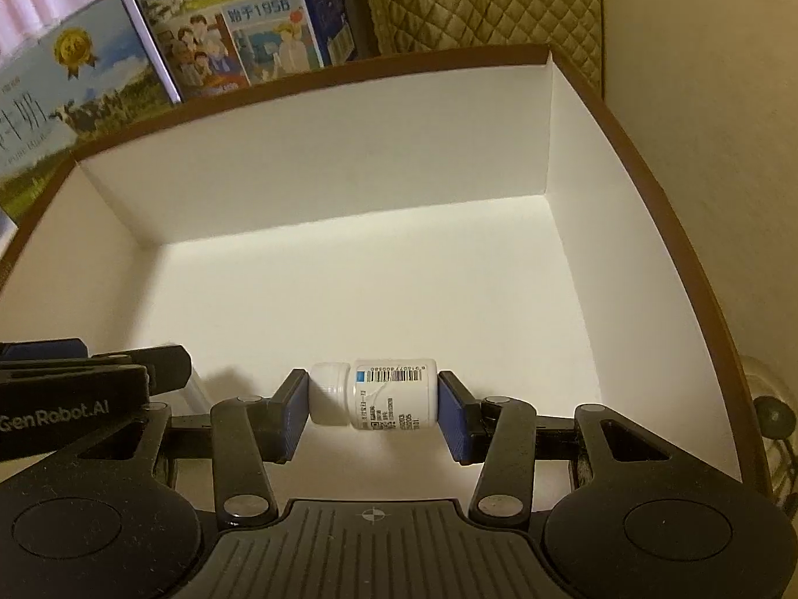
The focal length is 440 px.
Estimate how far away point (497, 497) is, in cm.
6.0
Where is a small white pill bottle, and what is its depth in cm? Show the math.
Location: (372, 395)
Endpoints: (373, 359), (373, 430)
Size in pixels = 430 - 359 = 71 px
Real size ~ 2.3 cm
Depth = focal length * real size / size in pixels = 440 * 2.3 / 71 = 14.3 cm
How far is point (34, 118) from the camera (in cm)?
37.0
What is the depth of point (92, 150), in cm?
26.6
